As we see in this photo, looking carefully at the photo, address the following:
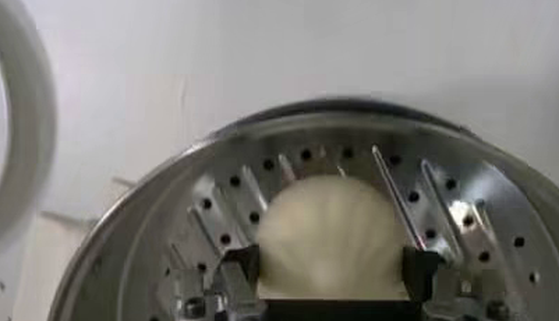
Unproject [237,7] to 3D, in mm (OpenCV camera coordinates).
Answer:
(-36, -133, 397)

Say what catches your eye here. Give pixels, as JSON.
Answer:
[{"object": "baozi", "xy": [331, 237]}]

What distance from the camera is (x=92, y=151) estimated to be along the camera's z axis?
432mm

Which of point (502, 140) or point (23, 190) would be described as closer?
point (502, 140)

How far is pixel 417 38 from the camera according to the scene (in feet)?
1.263

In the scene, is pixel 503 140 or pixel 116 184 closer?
pixel 503 140

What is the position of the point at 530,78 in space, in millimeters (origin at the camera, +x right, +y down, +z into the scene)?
(218, -71, 380)

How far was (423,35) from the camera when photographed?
0.384m

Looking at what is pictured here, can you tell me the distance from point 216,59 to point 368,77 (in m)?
0.135

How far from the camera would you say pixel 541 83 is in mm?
379

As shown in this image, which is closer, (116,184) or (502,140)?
(502,140)

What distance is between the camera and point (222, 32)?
1.318 ft

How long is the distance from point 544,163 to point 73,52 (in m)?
0.432

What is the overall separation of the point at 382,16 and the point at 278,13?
91mm

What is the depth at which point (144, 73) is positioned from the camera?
0.415 meters

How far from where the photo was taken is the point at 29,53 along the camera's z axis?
42.1 centimetres

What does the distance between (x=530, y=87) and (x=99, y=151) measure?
39.1cm

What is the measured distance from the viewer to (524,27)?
374 mm
